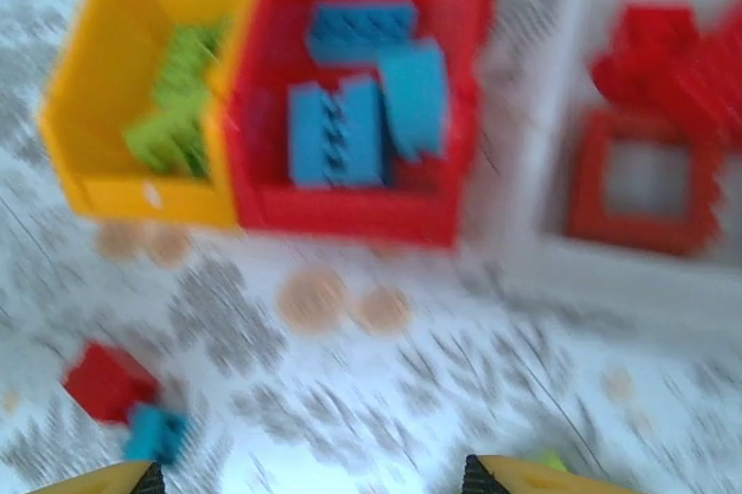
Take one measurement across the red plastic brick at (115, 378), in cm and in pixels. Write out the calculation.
Real size ≈ 3.8 cm
Opposite edges: (85, 409), (134, 360)
Size in the image = sqrt((134 - 85)^2 + (409 - 360)^2) = 69 px
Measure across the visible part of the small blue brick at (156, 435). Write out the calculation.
Real size ≈ 2.9 cm
Opposite edges: (131, 431), (182, 439)
Size in the image = sqrt((182 - 131)^2 + (439 - 431)^2) = 52 px
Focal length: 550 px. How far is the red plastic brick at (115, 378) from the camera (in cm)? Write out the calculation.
Depth = focal length * real size / size in the image = 550 * 3.8 / 69 = 30.3 cm
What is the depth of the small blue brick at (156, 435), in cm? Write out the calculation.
Depth = focal length * real size / size in the image = 550 * 2.9 / 52 = 30.7 cm
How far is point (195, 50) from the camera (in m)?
0.380
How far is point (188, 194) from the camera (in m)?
0.310
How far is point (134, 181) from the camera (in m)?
0.320
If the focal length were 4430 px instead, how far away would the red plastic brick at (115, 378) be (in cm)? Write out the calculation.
Depth = focal length * real size / size in the image = 4430 * 3.8 / 69 = 244.0 cm
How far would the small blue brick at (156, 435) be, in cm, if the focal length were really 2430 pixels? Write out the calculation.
Depth = focal length * real size / size in the image = 2430 * 2.9 / 52 = 135.5 cm
